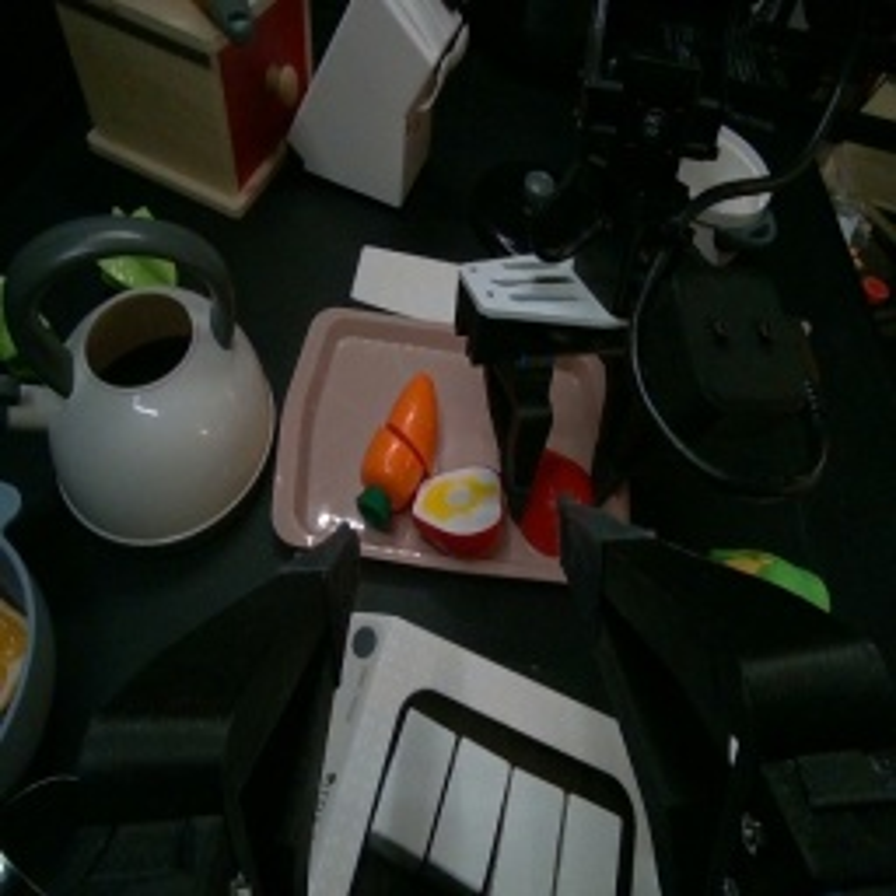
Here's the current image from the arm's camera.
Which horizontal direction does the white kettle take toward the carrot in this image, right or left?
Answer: Right
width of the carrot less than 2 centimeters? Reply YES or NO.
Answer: NO
